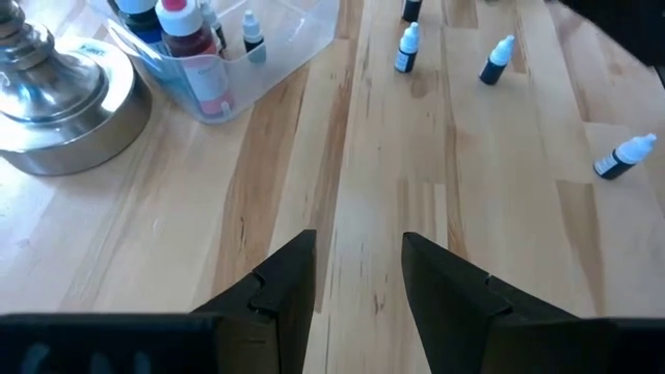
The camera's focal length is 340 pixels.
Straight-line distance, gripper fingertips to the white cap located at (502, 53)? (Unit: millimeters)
291 mm.
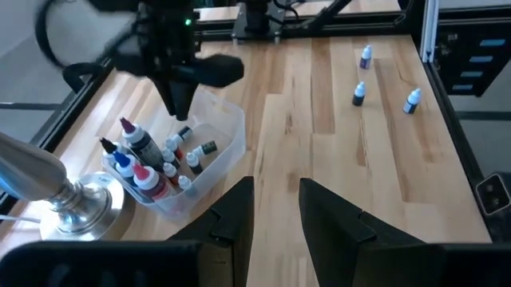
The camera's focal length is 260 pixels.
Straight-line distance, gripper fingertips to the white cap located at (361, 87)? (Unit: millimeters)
422 mm.
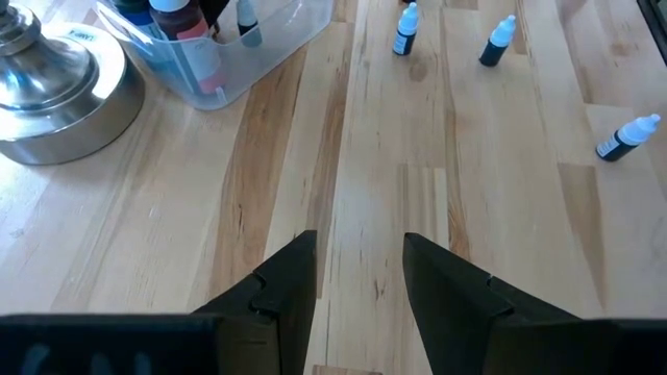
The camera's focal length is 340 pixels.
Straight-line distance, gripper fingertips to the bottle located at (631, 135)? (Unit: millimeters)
274 mm.
